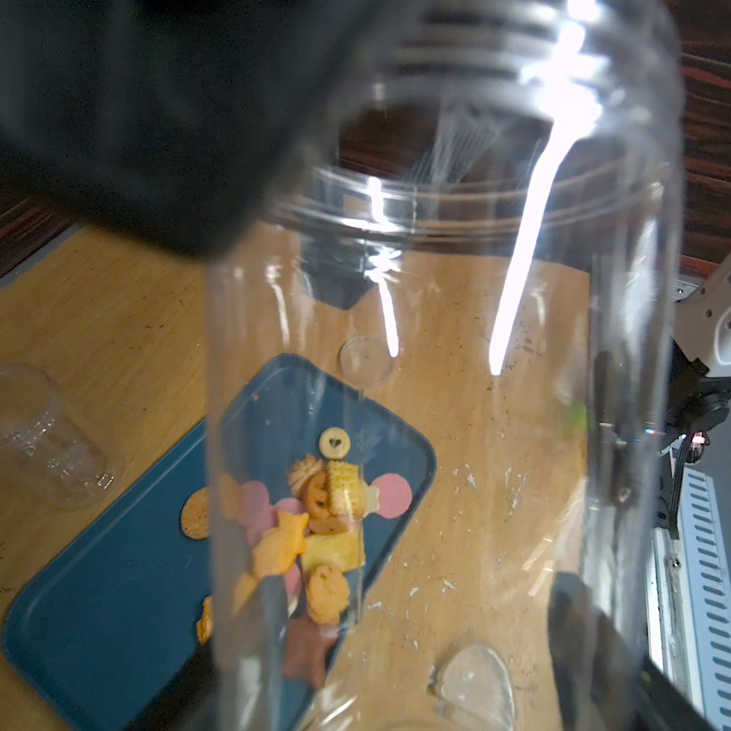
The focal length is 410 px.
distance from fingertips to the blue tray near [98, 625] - 343 mm
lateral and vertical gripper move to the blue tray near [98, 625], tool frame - left 236 mm, down 212 mm
